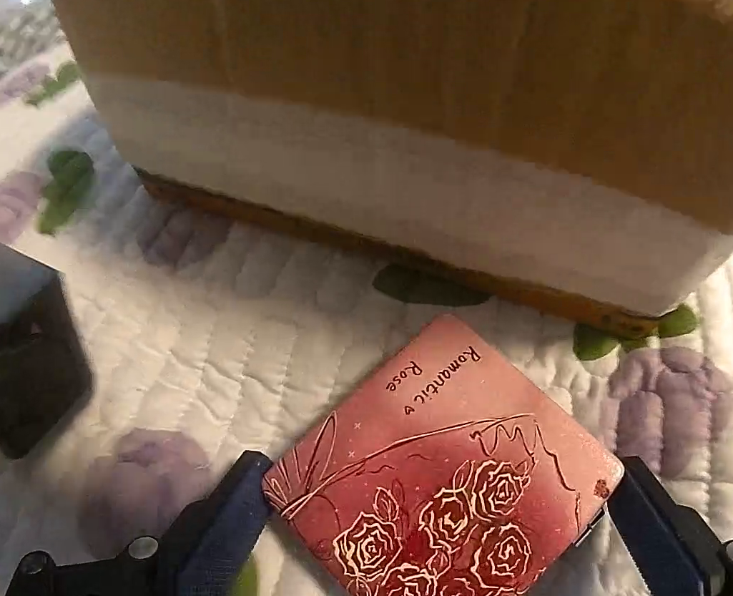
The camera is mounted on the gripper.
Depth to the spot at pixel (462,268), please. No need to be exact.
13 cm

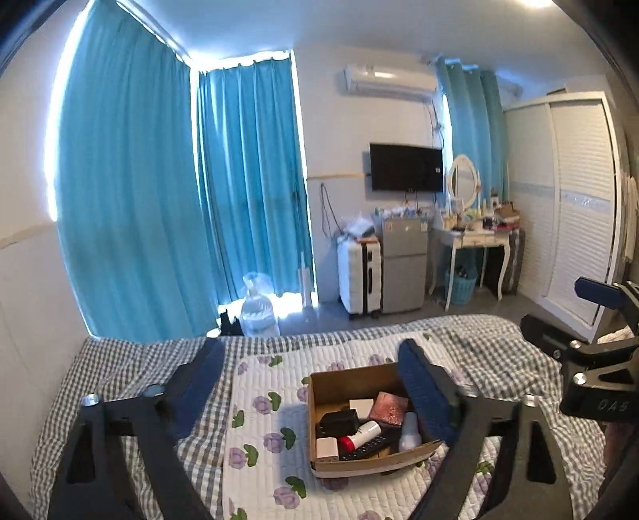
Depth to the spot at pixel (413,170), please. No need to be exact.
189 cm

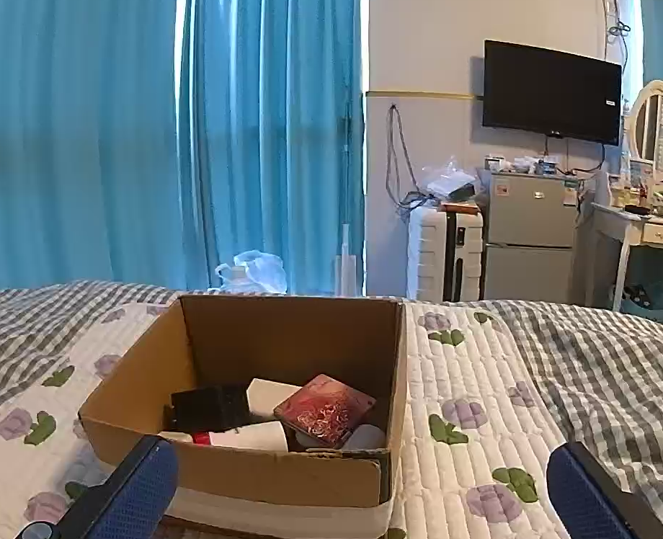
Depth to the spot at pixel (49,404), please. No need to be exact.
37 cm

